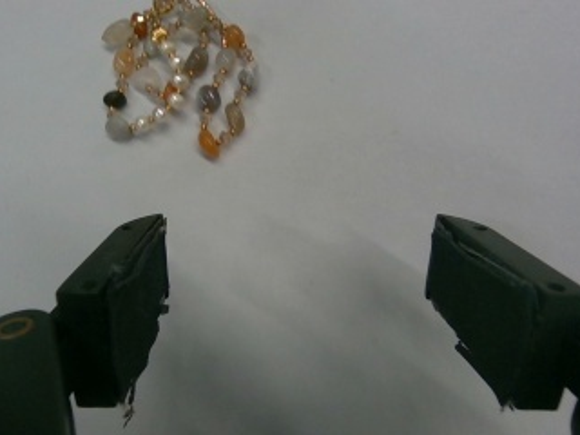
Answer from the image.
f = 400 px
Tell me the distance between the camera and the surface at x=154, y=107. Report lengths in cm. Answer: 14.2 cm
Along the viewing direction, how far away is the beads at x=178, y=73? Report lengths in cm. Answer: 13.8 cm
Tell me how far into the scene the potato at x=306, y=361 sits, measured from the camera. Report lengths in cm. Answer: Not in frame
